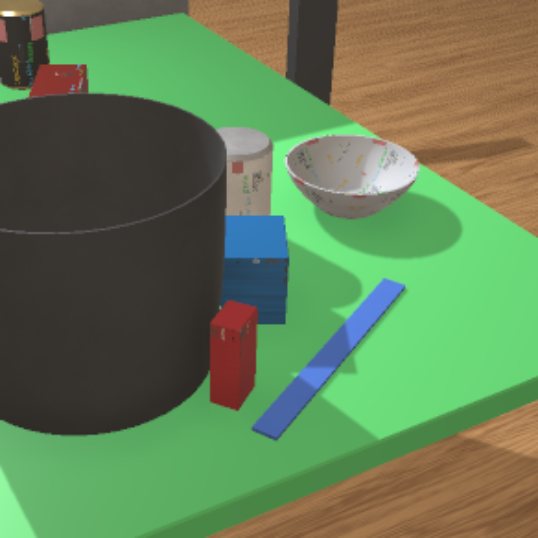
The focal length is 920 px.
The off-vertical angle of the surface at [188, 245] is 1°.
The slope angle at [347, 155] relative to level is 54°.
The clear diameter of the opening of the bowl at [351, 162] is 5.6 inches.
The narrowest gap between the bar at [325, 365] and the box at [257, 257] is 1.8 inches.
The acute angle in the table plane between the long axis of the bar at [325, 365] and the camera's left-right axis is 60°.
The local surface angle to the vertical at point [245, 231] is 90°.
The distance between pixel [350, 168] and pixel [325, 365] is 13.9 inches.
